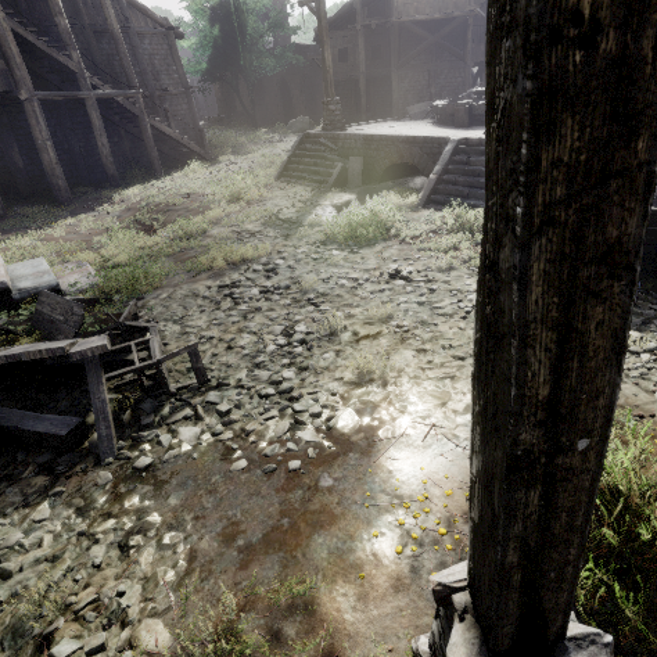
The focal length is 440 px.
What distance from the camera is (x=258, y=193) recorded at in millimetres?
15316

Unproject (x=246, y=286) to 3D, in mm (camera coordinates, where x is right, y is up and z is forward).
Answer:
(-1490, 804, 8282)

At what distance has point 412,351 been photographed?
18.8ft

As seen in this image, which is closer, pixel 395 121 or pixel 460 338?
pixel 460 338

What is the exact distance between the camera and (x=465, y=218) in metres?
10.1

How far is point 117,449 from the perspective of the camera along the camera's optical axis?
4834 millimetres

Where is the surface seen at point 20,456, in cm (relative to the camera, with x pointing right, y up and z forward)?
(-311, -128, 490)

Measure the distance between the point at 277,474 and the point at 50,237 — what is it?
1395 centimetres

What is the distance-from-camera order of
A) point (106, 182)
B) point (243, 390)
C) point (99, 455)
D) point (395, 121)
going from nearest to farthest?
point (99, 455) → point (243, 390) → point (395, 121) → point (106, 182)

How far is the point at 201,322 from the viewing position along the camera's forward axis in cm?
722

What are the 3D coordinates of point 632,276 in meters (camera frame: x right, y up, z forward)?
(0.67, 0.12, 0.92)

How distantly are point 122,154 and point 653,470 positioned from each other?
81.6 feet

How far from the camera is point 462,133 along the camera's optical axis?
1309cm

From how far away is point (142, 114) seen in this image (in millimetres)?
20507

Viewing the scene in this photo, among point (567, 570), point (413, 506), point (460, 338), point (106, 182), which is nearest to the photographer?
point (567, 570)

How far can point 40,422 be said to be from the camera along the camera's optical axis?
507 cm

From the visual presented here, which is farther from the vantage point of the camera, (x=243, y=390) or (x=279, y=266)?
(x=279, y=266)

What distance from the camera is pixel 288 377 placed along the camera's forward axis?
5.56 metres

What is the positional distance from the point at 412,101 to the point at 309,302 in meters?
28.0

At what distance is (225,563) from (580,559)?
2.87 m

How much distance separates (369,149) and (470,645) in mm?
15126

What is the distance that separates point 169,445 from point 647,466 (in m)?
4.52

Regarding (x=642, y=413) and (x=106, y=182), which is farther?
(x=106, y=182)
